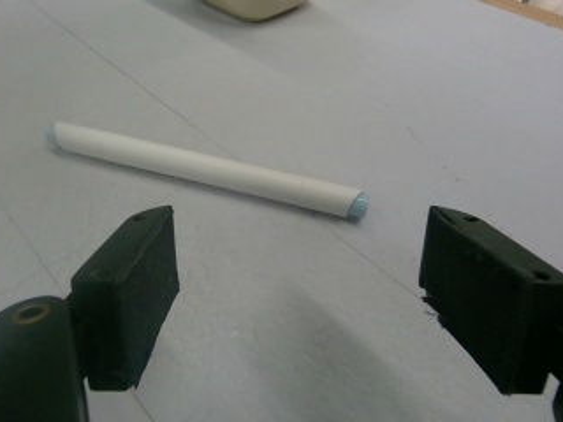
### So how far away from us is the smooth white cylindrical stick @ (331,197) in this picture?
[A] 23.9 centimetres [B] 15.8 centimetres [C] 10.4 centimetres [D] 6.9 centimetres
B

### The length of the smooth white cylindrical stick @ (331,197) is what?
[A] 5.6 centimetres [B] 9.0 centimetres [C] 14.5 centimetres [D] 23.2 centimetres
C

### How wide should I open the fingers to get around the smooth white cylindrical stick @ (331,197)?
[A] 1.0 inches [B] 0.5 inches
B

